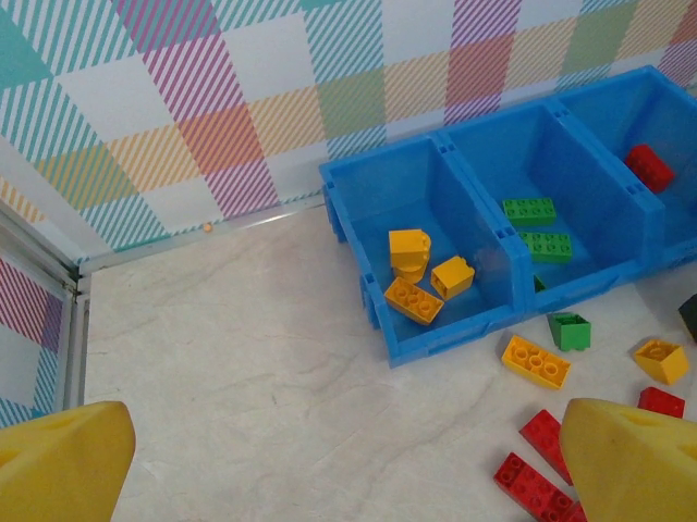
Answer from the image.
If x-coordinates increased from the right edge toward the left edge, would the small green brick near (x=570, y=328) have a lower x-coordinate than the yellow brick near (x=451, y=277)?
a) no
b) yes
Answer:
b
If this photo were printed mirror-reversed across a two-page spread, which page would the small green brick near (x=570, y=328) be on, left or right?
a) right
b) left
Answer:
b
Which border of the image, right or left, is nearer to the red sloped plastic brick near (x=540, y=432)?
a) left
b) right
Answer:
b
